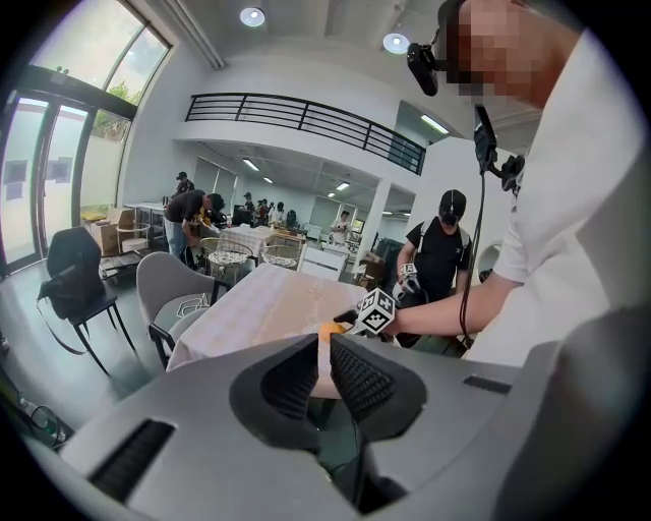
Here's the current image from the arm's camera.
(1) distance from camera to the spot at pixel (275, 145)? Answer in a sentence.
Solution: The spot at pixel (275, 145) appears at a camera distance of 264.6cm.
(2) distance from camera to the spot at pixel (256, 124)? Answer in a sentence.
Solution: The spot at pixel (256, 124) appears at a camera distance of 245.6cm.
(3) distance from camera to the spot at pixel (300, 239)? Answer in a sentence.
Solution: The spot at pixel (300, 239) appears at a camera distance of 392.6cm.
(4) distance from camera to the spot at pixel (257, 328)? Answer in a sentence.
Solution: The spot at pixel (257, 328) appears at a camera distance of 43.5cm.
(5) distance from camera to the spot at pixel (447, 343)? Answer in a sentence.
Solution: The spot at pixel (447, 343) appears at a camera distance of 166.3cm.
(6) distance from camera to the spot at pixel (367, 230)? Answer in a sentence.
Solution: The spot at pixel (367, 230) appears at a camera distance of 343.9cm.
